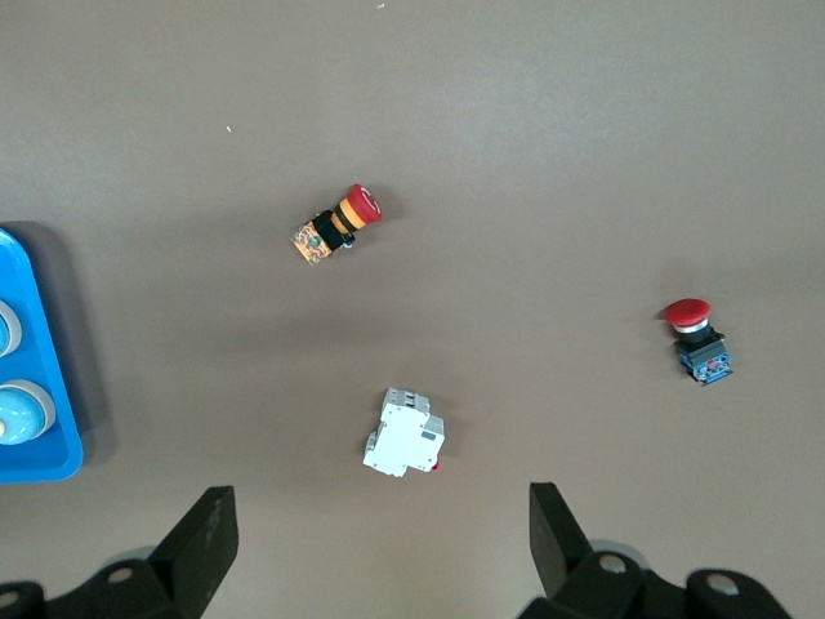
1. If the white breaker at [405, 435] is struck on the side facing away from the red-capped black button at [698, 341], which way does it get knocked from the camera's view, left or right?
right
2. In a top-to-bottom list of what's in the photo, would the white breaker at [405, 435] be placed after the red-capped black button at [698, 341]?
yes
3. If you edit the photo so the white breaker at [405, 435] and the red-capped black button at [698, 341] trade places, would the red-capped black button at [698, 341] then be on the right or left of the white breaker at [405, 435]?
left
